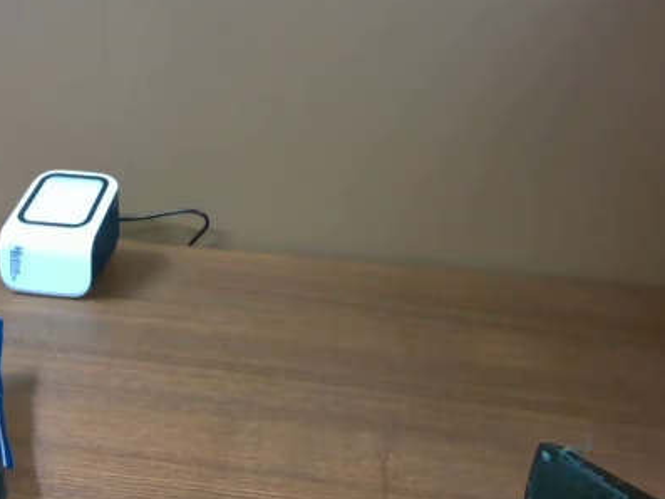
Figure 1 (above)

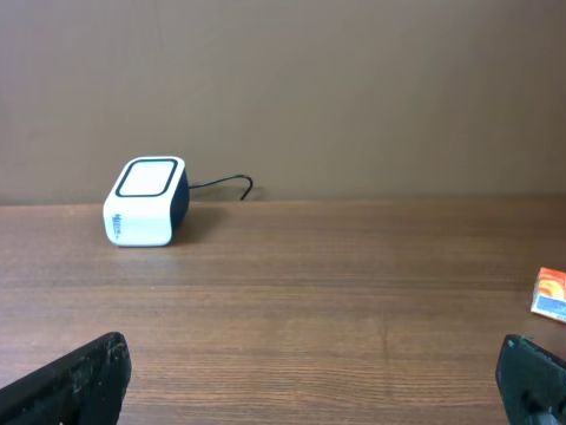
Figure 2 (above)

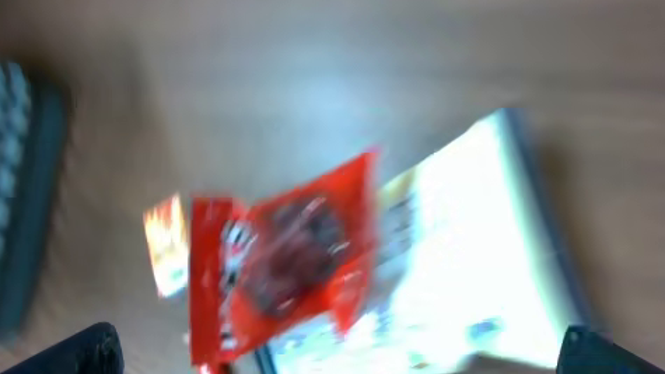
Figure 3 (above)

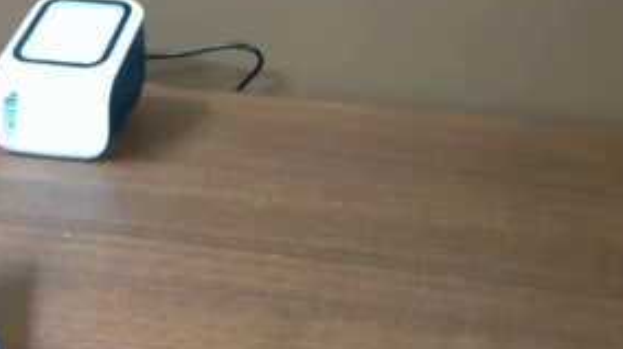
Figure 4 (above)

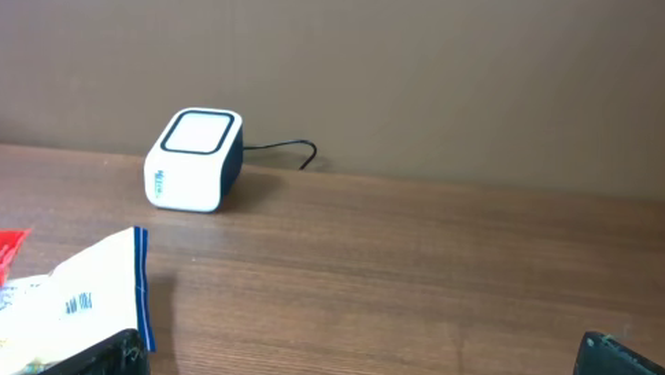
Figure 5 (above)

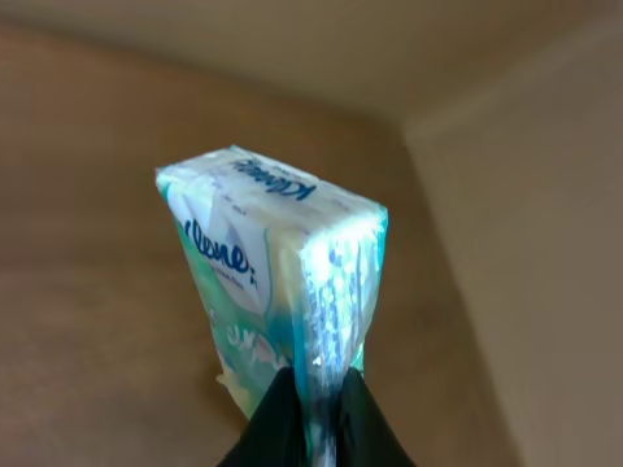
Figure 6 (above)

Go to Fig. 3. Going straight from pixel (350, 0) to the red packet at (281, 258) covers 200 millimetres.
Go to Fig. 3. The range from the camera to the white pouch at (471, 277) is 230 millimetres.
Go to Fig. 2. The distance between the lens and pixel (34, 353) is 363 millimetres.
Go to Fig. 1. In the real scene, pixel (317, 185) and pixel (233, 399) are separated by 293 millimetres, point to point.
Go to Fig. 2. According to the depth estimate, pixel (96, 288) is 448 millimetres from the camera.
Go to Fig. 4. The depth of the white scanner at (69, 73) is 499 millimetres.
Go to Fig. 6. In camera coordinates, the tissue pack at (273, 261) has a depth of 75 millimetres.
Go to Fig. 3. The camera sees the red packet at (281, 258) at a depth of 263 millimetres.
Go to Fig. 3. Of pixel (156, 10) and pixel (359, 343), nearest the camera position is pixel (359, 343).
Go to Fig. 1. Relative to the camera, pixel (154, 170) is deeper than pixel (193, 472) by 280 millimetres.
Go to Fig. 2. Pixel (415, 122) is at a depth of 570 millimetres.
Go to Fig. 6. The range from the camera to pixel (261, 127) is 316 millimetres.
